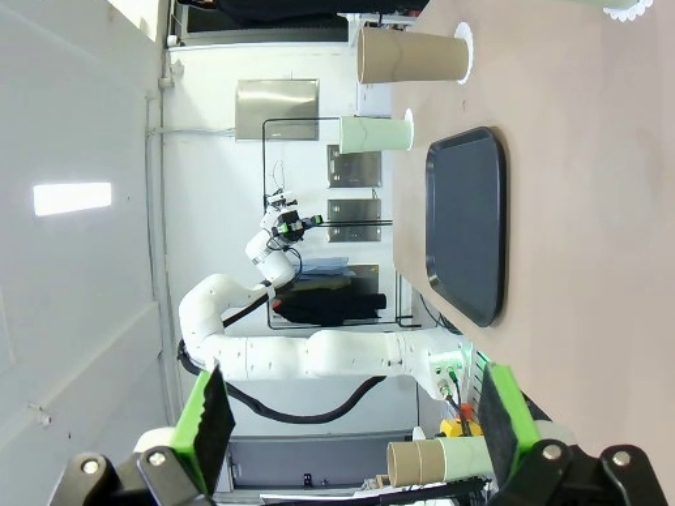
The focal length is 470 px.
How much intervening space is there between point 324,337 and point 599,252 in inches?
31.23

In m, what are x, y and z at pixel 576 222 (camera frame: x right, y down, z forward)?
(0.216, -0.027, 0.392)

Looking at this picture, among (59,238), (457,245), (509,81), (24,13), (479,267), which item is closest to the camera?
(509,81)

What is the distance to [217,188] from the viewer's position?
435.8cm

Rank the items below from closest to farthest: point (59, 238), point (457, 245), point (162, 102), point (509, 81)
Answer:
point (509, 81) < point (457, 245) < point (59, 238) < point (162, 102)

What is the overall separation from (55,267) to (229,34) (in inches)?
116.76

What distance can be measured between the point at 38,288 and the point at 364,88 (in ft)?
10.650

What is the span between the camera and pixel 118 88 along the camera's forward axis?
3196mm

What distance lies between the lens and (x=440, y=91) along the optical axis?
0.792m

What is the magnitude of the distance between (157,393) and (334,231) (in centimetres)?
224.0

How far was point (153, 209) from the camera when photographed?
4.095 meters

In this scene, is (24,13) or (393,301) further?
(393,301)

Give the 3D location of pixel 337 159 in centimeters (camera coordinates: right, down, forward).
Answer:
(-0.2, -87.9, 441.3)

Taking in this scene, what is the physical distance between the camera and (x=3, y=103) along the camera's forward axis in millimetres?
1783

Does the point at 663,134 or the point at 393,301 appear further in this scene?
the point at 393,301

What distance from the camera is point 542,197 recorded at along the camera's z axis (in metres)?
0.458

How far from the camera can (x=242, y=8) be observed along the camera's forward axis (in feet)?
7.463

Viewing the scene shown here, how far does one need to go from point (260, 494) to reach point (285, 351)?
4533 millimetres

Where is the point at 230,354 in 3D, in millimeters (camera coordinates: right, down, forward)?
(-247, 233, 1058)

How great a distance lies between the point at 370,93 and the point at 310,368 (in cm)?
364.6

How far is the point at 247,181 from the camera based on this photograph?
4370mm

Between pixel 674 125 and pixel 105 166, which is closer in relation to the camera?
pixel 674 125

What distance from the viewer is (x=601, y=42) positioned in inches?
12.61
